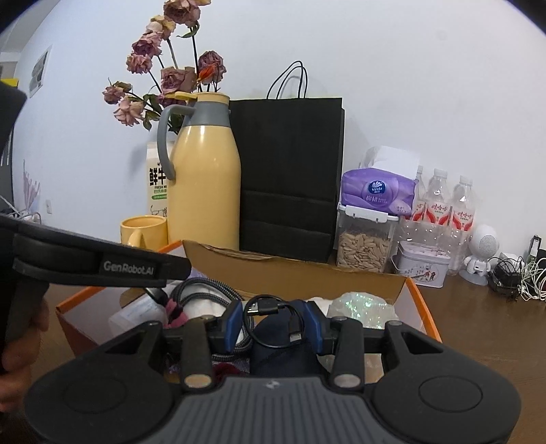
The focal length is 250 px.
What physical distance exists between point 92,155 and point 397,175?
3.587ft

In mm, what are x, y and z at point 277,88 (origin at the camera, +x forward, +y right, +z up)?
(528, 8, 381)

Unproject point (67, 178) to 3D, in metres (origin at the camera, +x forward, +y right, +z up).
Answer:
(0.927, -1.038, 0.342)

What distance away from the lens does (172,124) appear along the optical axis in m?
0.51

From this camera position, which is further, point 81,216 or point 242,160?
point 81,216

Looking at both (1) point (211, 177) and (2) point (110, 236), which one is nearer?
(1) point (211, 177)

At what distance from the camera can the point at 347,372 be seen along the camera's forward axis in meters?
0.06

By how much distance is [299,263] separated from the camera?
32.3 cm

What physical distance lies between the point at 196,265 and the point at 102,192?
0.78m

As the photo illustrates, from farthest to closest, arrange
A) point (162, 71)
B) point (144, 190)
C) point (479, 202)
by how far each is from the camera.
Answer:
1. point (144, 190)
2. point (479, 202)
3. point (162, 71)

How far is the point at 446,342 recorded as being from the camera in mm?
263

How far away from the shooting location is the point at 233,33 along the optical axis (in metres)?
0.51

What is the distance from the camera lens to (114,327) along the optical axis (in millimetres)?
177

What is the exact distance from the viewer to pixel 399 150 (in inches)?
17.56

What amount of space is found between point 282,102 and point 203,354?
0.49 m

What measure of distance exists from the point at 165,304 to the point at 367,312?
150 millimetres

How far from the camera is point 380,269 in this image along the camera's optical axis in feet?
1.45

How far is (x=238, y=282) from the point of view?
0.36 metres

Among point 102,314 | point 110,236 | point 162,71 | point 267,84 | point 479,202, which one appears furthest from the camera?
point 110,236

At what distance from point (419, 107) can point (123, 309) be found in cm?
63.4

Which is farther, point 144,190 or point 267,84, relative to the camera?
point 144,190

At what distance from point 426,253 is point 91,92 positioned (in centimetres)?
131.5

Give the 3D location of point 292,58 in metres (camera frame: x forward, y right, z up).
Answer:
(0.492, 0.046, 0.455)
